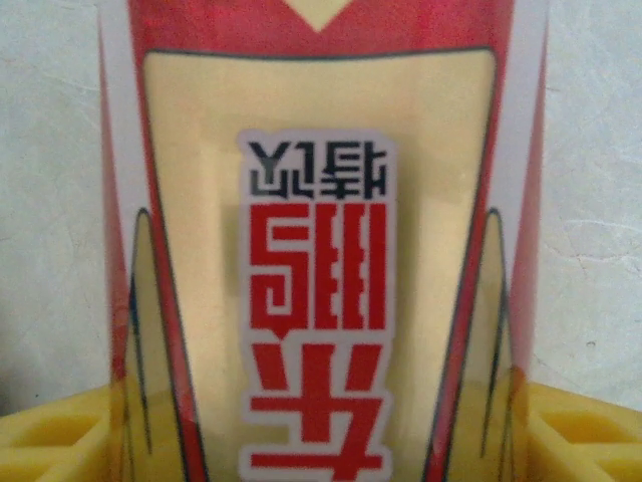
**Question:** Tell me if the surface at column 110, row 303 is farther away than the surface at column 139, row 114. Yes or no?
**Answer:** Yes

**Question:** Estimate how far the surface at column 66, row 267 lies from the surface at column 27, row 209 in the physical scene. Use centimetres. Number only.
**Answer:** 2.1

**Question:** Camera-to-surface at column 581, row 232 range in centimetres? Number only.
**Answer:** 10.4

